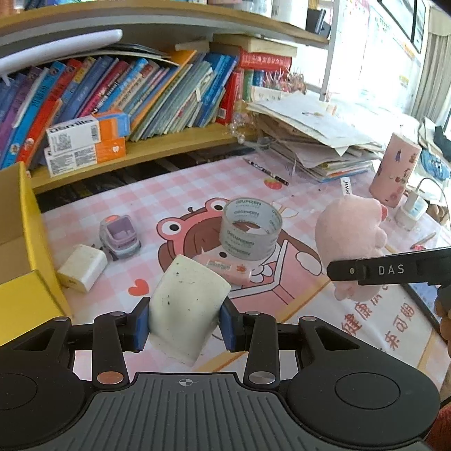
Suppose an object were set at the exact midpoint of the white speckled sponge block at x=188, y=305 and the pig. Would it show up right of the white speckled sponge block at x=188, y=305 in the image?
A. yes B. no
A
To slide the purple toy car horizontally in the image until it touches the white speckled sponge block at x=188, y=305, which way does the purple toy car move, left or right?
A. right B. left
A
Were the photo printed and hung upside down on a wall, which of the purple toy car or the white speckled sponge block at x=188, y=305 would be seen nearer the floor?
A. the purple toy car B. the white speckled sponge block
A
From the viewpoint of someone facing the lens, which side is the white charger plug on when compared to the pig, right or left?
A. left B. right
B
To spot the purple toy car near the end of an edge-to-edge sweep of the photo, should the sweep begin at the right or left edge?
A. left B. right
B
Pulled directly away from the camera, would the white speckled sponge block at x=188, y=305 lead the way ahead of the white charger plug?
A. no B. yes
A
